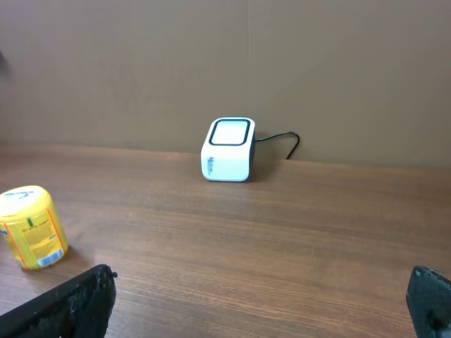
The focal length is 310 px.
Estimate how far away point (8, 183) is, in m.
0.595
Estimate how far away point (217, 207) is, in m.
0.483
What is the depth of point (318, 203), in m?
0.483
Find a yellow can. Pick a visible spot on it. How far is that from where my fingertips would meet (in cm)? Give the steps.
Where the fingertips would meet: at (260, 279), depth: about 9.5 cm
Yellow can: at (23, 207), depth: about 33.7 cm
Forward = object depth - fingertip depth = 33.7 - 9.5 = 24.2 cm
Right of the fingertips: about -26.6 cm
Down from the fingertips: about 1.0 cm
Straight-line distance = sqrt(forward^2 + right^2 + down^2) = sqrt(24.2^2 + (-26.6)^2 + 1.0^2) = 36.0 cm
